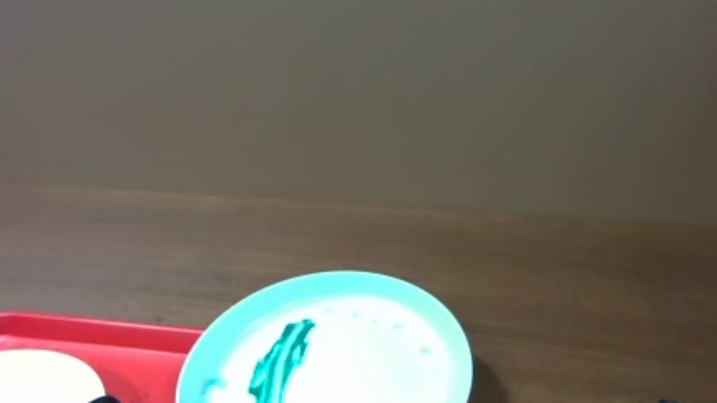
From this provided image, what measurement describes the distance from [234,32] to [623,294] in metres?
0.476

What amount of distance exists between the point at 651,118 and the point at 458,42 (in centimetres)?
20.8

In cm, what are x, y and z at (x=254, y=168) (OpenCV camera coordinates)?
(-12.5, -4.0, 67.0)

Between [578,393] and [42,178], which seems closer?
[578,393]

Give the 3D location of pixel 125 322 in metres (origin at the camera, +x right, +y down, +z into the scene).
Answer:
(-0.180, 0.094, 0.421)

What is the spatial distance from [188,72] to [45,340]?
13.34 inches

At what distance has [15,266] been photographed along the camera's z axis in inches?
21.75

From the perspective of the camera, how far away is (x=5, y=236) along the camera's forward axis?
0.620 meters

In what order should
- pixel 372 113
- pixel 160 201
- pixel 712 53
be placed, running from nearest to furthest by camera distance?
1. pixel 712 53
2. pixel 372 113
3. pixel 160 201

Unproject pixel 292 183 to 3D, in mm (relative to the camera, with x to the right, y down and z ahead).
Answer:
(-78, -22, 665)

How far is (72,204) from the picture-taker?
2.279 ft

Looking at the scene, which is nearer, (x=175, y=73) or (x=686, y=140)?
(x=686, y=140)

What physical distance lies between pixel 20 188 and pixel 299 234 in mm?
437

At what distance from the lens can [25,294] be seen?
500mm

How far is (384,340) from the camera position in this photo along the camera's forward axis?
376 millimetres

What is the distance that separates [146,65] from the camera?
65.1cm

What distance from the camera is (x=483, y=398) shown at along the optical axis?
0.346 m

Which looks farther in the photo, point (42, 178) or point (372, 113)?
point (42, 178)

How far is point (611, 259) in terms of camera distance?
0.504 metres

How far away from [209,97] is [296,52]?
12.4 cm

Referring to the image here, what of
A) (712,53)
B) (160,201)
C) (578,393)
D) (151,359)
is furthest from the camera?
(160,201)

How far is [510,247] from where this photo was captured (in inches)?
21.09

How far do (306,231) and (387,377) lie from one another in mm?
268
